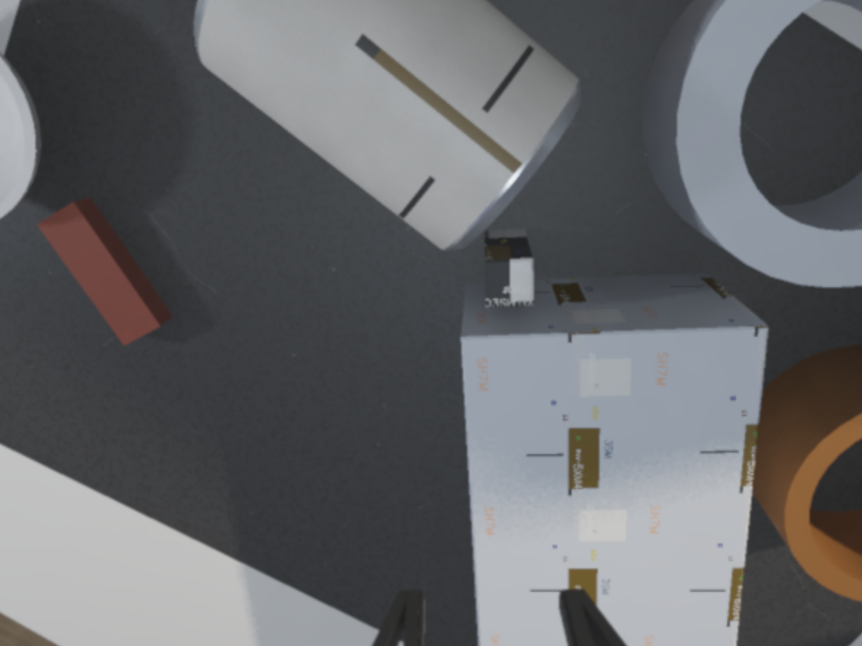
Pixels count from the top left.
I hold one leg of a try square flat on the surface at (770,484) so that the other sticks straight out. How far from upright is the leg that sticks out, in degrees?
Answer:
90
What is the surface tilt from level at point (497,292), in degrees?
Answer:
0
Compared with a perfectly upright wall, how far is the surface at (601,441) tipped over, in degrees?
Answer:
90
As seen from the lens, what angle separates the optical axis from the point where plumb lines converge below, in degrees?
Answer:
21
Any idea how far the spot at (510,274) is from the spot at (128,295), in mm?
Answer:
169
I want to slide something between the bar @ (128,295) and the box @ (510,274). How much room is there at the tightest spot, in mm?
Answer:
145
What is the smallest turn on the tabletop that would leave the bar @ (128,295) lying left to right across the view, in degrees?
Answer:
61
